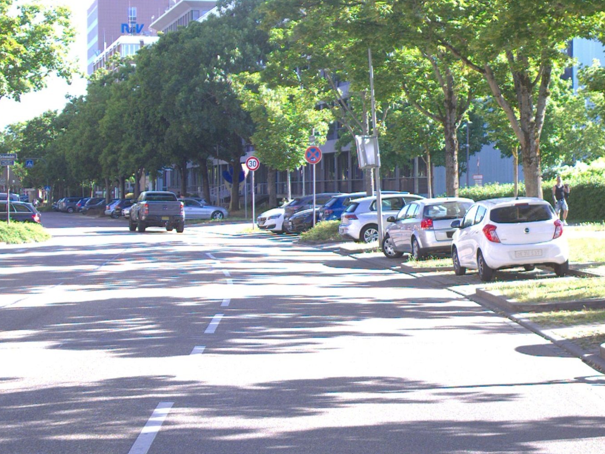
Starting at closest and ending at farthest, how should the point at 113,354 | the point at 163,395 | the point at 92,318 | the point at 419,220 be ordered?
1. the point at 163,395
2. the point at 113,354
3. the point at 92,318
4. the point at 419,220

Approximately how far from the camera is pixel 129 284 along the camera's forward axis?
92.9 ft

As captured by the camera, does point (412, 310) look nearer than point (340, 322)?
No

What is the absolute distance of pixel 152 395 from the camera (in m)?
12.0

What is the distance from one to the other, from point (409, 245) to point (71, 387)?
2627cm

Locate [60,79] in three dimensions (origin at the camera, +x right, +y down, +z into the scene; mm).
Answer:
(-8473, -5122, 54205)

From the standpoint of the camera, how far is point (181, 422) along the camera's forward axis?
416 inches

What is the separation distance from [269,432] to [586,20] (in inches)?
659

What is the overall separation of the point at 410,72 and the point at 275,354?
94.4 ft

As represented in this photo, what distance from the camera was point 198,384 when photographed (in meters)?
12.7

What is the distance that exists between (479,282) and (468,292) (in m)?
2.65

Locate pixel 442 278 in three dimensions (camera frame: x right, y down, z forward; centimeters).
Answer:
(270, 99, 2973)

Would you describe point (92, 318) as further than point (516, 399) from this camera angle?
Yes

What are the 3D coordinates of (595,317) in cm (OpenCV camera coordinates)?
(363, 111, 1902)

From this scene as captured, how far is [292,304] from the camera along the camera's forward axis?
73.7ft

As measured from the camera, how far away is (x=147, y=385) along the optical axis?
1266 cm

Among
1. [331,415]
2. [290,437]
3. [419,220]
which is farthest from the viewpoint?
[419,220]

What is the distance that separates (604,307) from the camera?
20104mm

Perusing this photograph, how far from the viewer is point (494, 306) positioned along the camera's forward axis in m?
22.2

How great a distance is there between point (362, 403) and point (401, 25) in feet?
68.8

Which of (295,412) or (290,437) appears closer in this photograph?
(290,437)

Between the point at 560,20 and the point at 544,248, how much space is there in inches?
165

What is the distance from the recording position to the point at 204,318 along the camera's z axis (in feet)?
65.0
